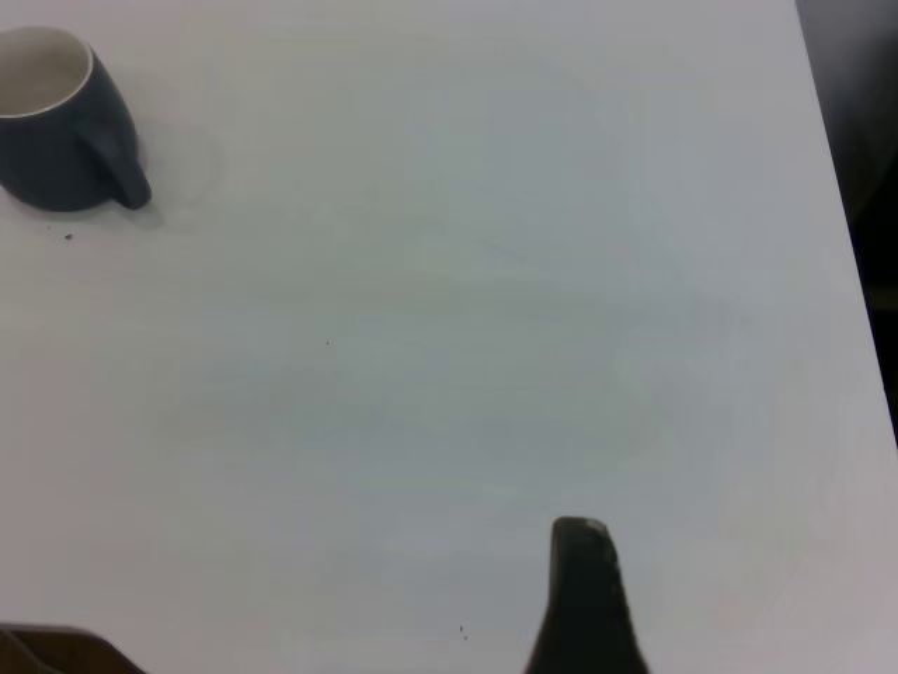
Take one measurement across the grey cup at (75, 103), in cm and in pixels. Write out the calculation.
Real size ≈ 11.0 cm
Endpoints: (75, 37), (75, 211)
Apparent size = 211 − 37 = 174 px
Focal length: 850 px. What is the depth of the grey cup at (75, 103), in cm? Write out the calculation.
Depth = focal length × real size / apparent size = 850 × 11.0 / 174 = 53.7 cm
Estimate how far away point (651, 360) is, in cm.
52.4
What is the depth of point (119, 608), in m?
0.45
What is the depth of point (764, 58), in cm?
64.7
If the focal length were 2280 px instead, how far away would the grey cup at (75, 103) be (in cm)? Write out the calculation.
Depth = focal length × real size / apparent size = 2280 × 11.0 / 174 = 144.1 cm
